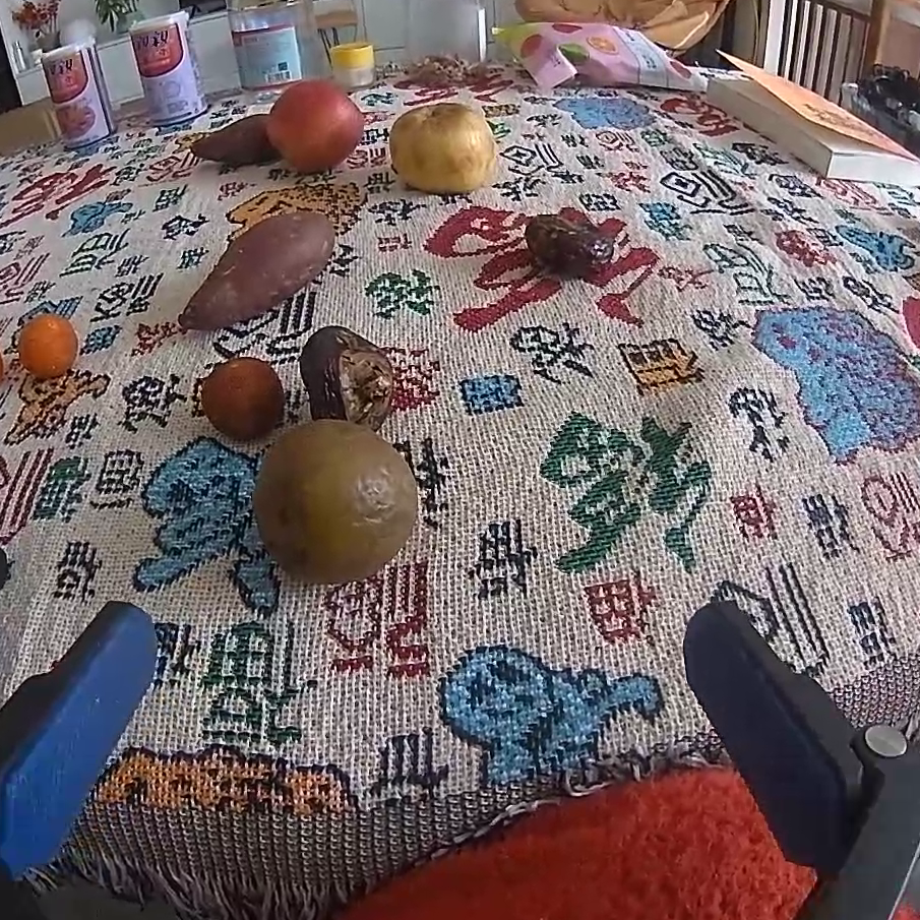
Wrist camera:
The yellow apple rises 50 mm from the tabletop.
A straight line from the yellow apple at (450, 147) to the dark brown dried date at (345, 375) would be 205 mm long.
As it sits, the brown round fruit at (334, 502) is 44 mm tall.
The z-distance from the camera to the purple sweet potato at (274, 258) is 284 mm.
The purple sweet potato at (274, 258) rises 35 mm from the tabletop.
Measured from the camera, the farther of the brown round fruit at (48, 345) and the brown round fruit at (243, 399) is the brown round fruit at (48, 345).
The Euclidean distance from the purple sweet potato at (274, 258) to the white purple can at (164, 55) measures 424 mm.
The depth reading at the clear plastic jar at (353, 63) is 567 mm.
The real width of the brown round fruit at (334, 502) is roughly 48 mm.
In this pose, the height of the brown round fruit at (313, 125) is 61 mm.
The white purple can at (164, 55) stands 114 mm high.
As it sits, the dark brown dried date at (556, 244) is 25 mm tall.
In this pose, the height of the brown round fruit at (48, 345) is 28 mm.
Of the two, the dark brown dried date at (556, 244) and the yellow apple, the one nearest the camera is the dark brown dried date.
